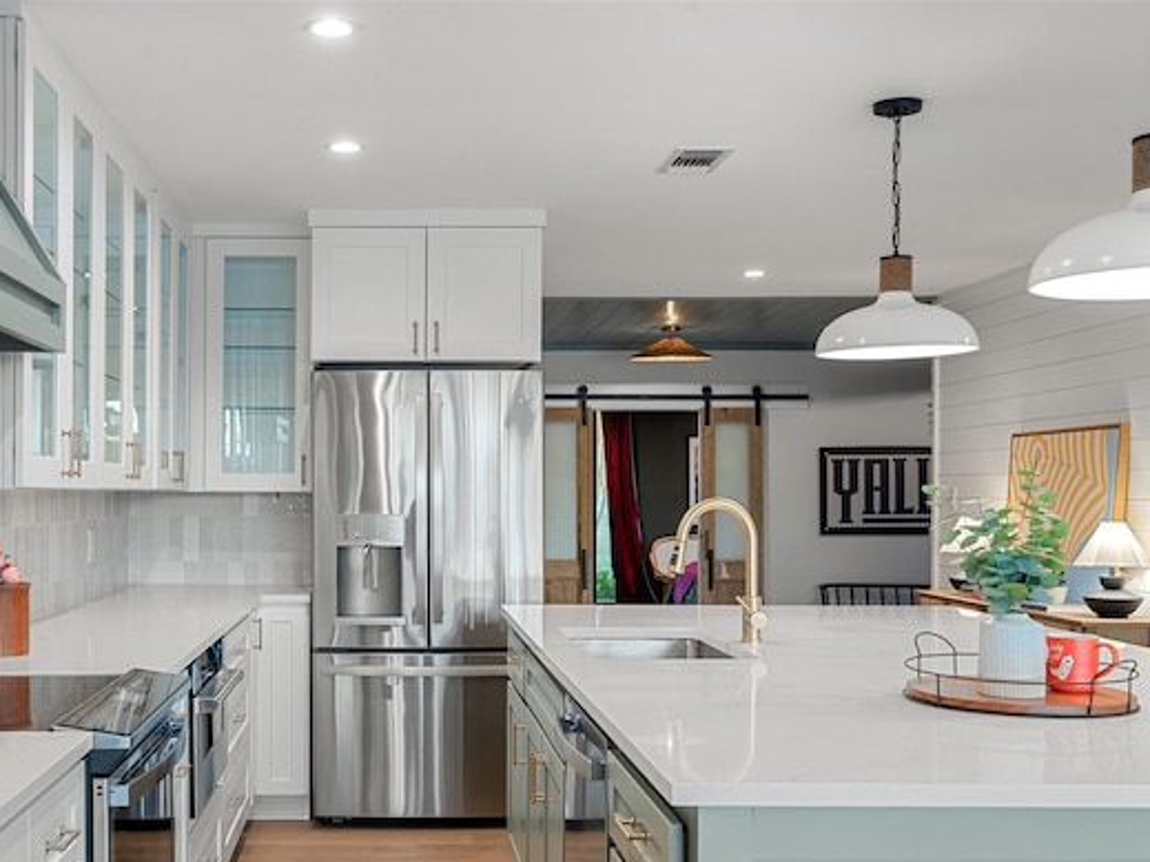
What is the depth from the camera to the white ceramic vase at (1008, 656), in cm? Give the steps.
Edge pixels: (1012, 613), (1012, 699)
Actual size across the view ≈ 16.0 cm
Apparent size = 699 − 613 = 86 px
Focal length ≈ 1250 px
Depth = focal length × actual size ÷ apparent size = 1250 × 16.0 ÷ 86 = 232.6 cm
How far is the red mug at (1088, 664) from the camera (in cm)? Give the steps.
Edge pixels: (1046, 659), (1121, 659)
Actual size across the view ≈ 14.1 cm
Apparent size = 1121 − 1046 = 75 px
Depth = focal length × actual size ÷ apparent size = 1250 × 14.1 ÷ 75 = 235.0 cm
